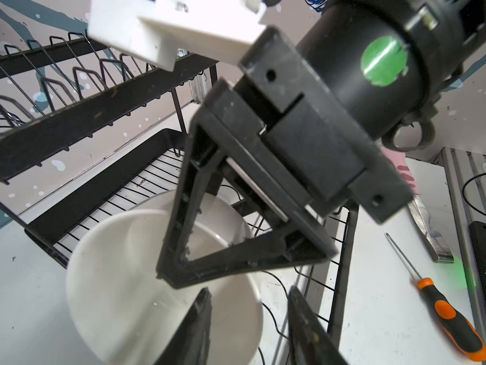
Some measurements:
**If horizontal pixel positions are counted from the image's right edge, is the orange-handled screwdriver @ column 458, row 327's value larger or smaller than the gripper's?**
smaller

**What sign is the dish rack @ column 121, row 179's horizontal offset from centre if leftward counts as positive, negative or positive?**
positive

